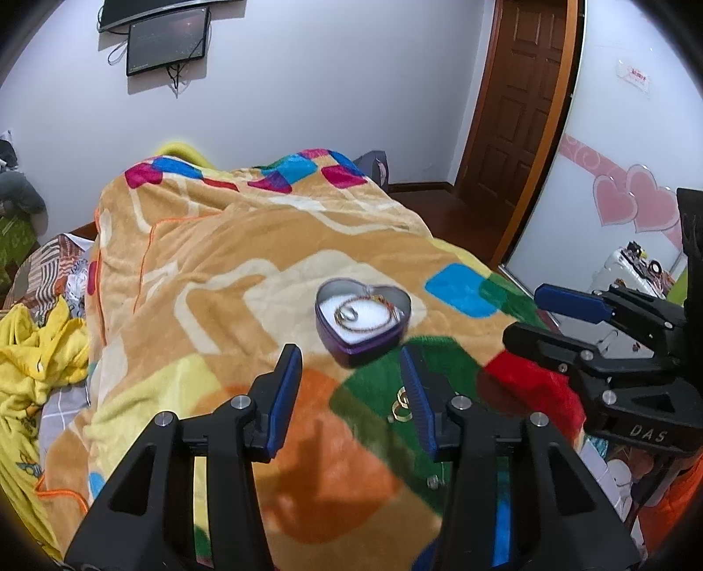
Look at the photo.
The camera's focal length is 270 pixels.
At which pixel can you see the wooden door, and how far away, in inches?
(523, 106), 50.2 inches
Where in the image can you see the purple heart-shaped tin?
(381, 344)
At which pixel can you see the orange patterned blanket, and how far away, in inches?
(246, 246), 13.4 inches
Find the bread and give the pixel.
I don't see the bread anywhere in the frame.
